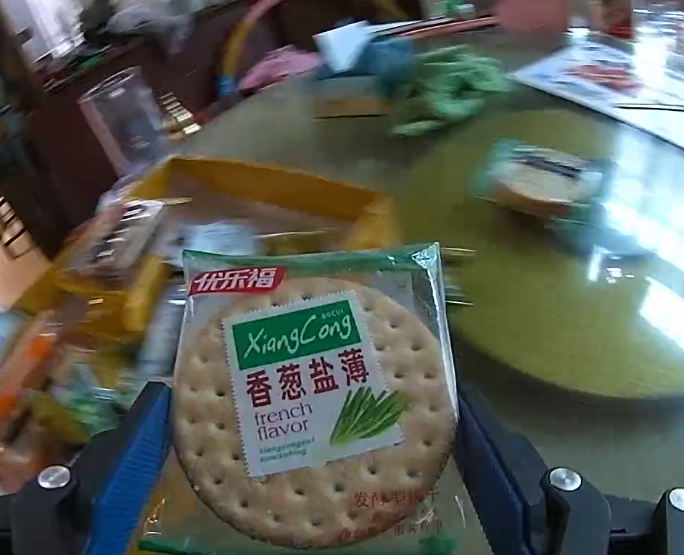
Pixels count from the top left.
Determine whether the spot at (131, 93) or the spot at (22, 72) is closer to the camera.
the spot at (131, 93)
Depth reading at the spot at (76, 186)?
approx. 115.8 centimetres
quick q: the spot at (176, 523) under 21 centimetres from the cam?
yes
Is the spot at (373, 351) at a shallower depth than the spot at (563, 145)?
yes
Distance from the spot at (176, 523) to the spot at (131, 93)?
approx. 52.4 centimetres
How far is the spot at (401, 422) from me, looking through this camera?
approx. 10.2 centimetres
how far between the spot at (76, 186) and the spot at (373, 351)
approx. 135.3 centimetres
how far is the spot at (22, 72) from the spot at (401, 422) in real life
approx. 139.5 centimetres
